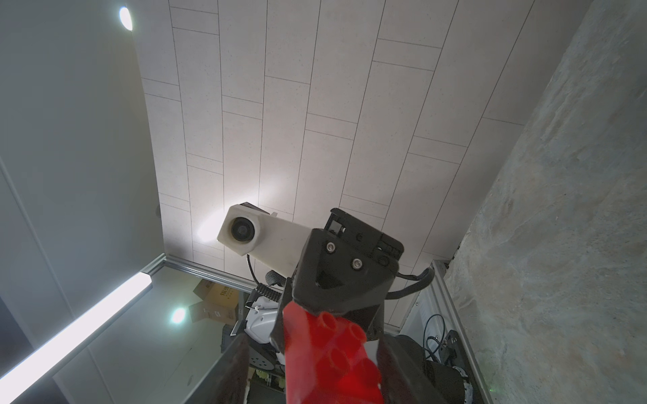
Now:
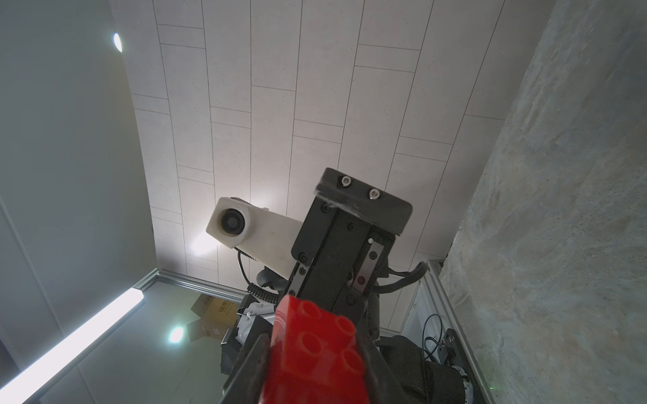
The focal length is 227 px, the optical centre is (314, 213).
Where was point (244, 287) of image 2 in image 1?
[249, 276]
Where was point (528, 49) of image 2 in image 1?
[554, 53]
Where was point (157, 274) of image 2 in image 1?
[164, 259]
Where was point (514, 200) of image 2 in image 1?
[528, 211]
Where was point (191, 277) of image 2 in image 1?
[198, 264]
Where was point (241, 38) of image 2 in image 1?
[256, 26]
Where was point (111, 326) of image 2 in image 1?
[121, 308]
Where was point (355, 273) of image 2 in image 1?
moved
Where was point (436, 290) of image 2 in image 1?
[441, 291]
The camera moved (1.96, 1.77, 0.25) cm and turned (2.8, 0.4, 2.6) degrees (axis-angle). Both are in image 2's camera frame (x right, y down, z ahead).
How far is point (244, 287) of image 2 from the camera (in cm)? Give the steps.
Match in image 1: (249, 276)
Lens distortion: small
With the camera's turn undone = (249, 276) rotated by (-2.8, -0.4, -2.6) degrees = (250, 291)
Parallax in x = 250 − 244 = 6 px, too small to triangulate
Estimated depth ≈ 82.6 cm
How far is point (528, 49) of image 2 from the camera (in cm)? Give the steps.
Match in image 1: (554, 53)
Lens distortion: small, but non-square pixels can throw off triangulation
Estimated depth ≈ 43.3 cm
